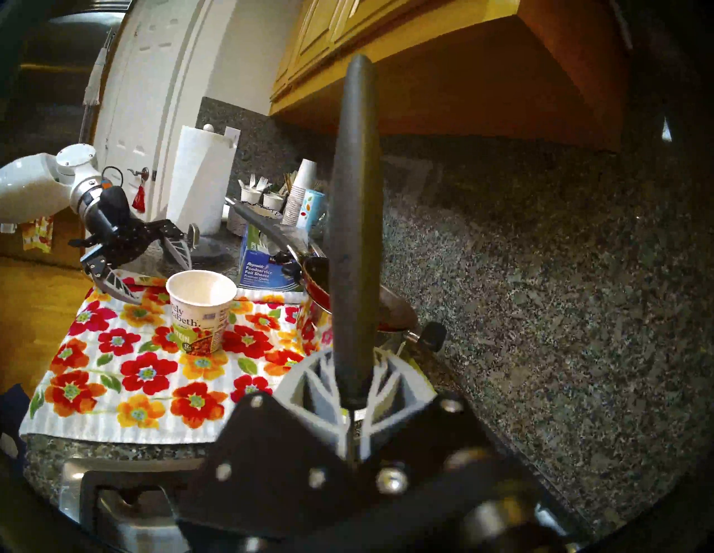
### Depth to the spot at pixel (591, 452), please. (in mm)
279 mm

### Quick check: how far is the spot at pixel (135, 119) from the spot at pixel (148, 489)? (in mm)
1853 mm

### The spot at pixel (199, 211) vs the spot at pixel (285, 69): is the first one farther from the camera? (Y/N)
N

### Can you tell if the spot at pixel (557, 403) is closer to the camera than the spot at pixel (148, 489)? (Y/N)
N

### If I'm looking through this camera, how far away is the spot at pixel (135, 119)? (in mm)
1281 mm

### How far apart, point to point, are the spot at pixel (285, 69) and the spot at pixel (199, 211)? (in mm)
693 mm

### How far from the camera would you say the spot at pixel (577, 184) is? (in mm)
354 mm

